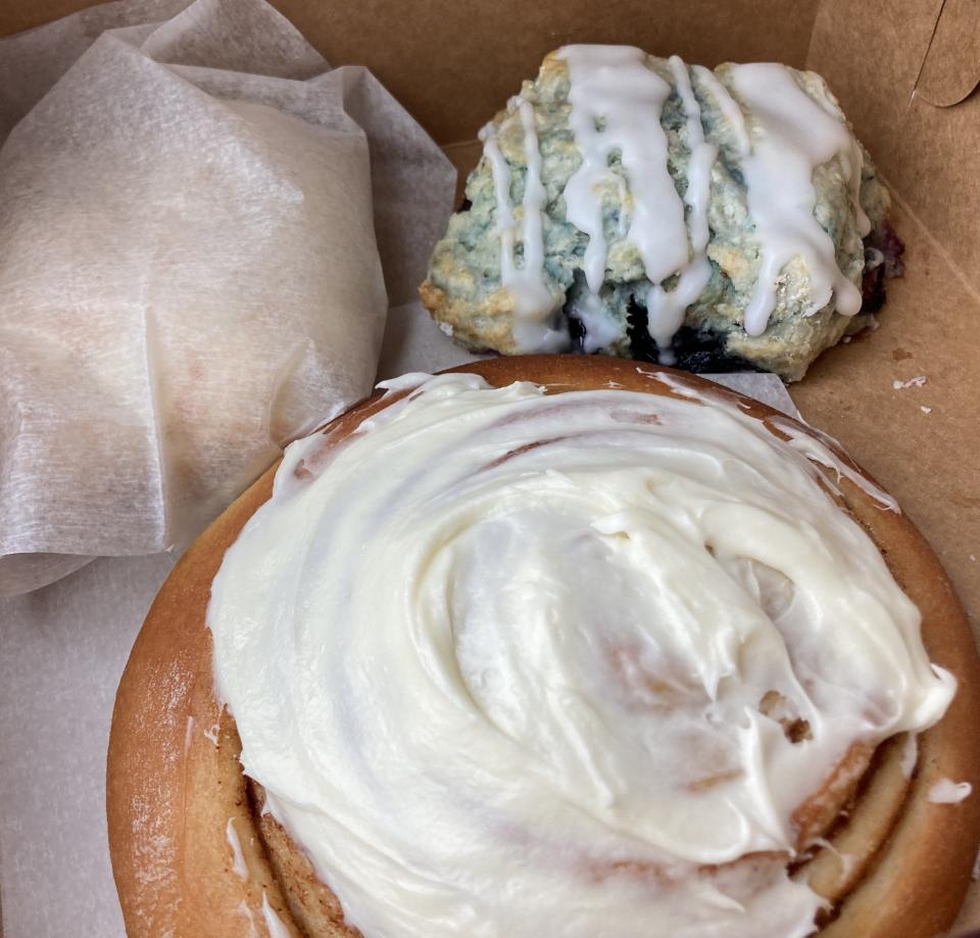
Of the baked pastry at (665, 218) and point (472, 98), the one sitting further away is point (472, 98).
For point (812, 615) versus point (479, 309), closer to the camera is point (812, 615).
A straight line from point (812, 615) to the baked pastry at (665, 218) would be 104 mm long.
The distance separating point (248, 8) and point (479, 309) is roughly 89 mm.
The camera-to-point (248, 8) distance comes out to 364 mm.
